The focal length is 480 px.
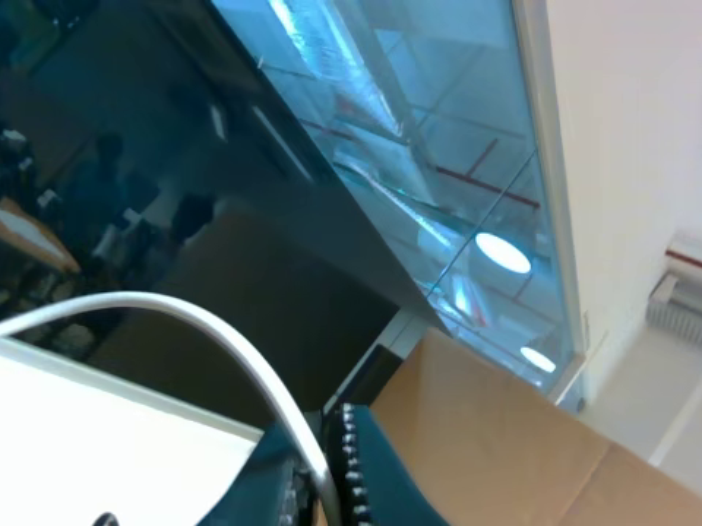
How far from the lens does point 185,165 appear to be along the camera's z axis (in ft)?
1.96

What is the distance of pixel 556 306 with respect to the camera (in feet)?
6.75

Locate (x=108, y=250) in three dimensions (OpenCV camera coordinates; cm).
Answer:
(-30.0, -1.5, 57.2)

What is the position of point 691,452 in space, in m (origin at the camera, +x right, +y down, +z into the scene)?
(2.044, 1.142, 2.948)

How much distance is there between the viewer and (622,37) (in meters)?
1.13

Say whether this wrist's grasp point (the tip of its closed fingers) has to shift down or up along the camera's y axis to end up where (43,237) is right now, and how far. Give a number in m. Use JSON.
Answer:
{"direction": "up", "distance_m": 0.062}

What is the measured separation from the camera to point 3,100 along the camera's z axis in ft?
1.43

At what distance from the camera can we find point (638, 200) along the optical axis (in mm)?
1852

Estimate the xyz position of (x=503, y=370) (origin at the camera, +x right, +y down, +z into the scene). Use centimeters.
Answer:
(31.0, 21.9, 98.3)

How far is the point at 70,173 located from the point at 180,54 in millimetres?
182

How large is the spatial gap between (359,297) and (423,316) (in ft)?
0.94

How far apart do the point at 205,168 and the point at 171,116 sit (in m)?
0.08

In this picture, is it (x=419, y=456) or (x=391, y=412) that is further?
(x=391, y=412)

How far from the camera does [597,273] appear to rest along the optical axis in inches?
76.27

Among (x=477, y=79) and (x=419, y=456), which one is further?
(x=477, y=79)

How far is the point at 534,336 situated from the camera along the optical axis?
237.9cm

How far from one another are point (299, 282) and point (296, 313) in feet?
0.21

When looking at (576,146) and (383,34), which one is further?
(576,146)

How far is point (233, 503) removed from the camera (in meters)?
0.06

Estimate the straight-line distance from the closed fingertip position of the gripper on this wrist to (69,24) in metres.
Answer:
0.52

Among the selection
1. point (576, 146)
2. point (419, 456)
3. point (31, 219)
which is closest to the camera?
point (31, 219)

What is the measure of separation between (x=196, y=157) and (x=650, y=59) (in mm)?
1274

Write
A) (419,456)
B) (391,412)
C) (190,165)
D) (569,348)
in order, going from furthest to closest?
1. (569,348)
2. (391,412)
3. (419,456)
4. (190,165)

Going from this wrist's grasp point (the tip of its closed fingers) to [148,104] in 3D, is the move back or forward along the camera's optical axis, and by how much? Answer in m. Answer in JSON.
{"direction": "forward", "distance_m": 0.437}

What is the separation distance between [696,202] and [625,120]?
1308 millimetres

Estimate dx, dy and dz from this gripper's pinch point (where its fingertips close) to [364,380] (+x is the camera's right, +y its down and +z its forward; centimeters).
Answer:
(3.7, 23.6, 99.9)

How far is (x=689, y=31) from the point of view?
139.6cm
